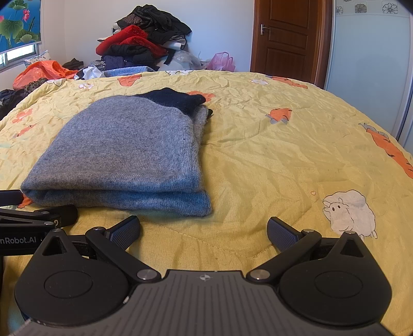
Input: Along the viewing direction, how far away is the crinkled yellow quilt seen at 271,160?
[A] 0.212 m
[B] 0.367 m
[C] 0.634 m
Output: A
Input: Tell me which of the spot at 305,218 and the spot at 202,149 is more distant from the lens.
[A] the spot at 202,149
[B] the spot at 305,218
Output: A
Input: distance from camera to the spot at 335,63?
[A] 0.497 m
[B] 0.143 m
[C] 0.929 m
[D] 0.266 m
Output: C
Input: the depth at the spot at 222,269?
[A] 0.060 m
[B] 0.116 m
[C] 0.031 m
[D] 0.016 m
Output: B
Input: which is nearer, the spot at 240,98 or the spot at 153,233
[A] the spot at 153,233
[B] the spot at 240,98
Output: A
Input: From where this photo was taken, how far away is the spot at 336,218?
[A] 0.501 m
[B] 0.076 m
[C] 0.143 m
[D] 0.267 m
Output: C
